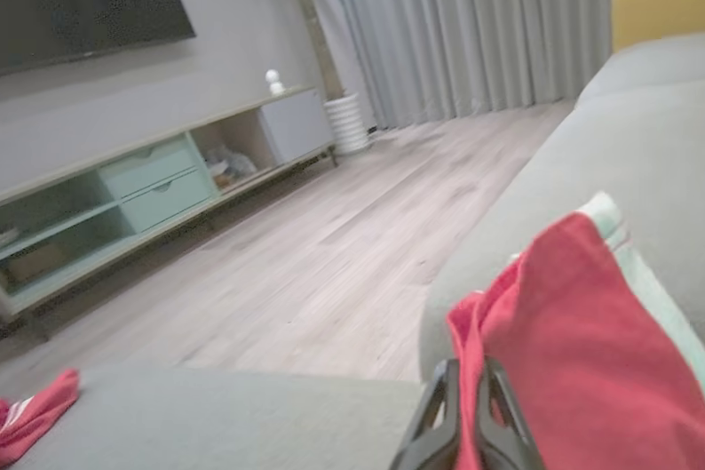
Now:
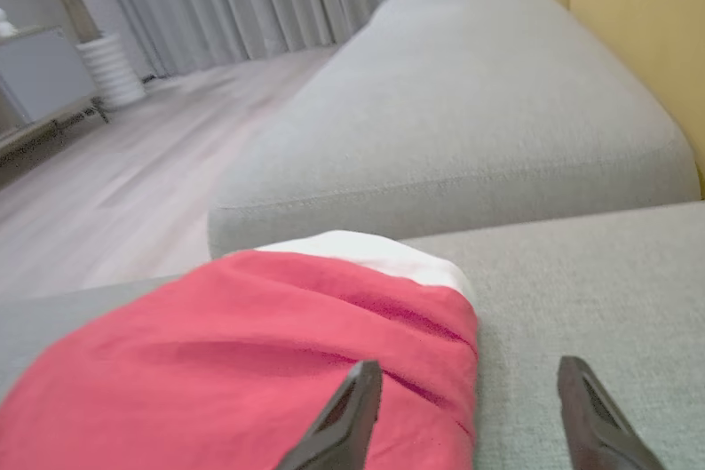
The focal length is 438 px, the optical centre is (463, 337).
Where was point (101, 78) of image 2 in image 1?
[338, 130]
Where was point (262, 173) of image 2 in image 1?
[480, 279]
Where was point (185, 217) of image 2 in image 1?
[386, 263]
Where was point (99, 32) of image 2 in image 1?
[342, 91]
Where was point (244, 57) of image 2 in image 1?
[453, 115]
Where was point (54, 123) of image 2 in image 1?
[297, 163]
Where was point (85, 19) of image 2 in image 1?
[334, 81]
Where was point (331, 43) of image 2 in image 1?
[531, 104]
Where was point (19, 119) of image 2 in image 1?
[274, 160]
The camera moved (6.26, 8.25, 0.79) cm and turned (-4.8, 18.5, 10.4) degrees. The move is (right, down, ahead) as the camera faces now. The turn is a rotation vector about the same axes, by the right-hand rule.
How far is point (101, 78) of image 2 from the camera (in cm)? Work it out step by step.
Same point in image 1: (338, 130)
Lens distortion: too large to triangulate
Depth ≈ 243.3 cm
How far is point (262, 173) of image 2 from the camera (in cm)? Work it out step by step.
Same point in image 1: (480, 279)
Lens distortion: small
With the camera's turn undone = (480, 279) rotated by (4.8, -18.5, -10.4) degrees = (320, 249)
Parallax in y = 249 − 173 = 76 px
Pixels from centre = 249 − 337 = -88 px
Depth = (focal length × move down − pixels from centre × move ahead) ÷ parallax = (438 × 8.25 − (-88) × 0.79) ÷ 76 = (3613.5 − (-69.52)) ÷ 76 = 3683.02 ÷ 76 = 48.5 cm
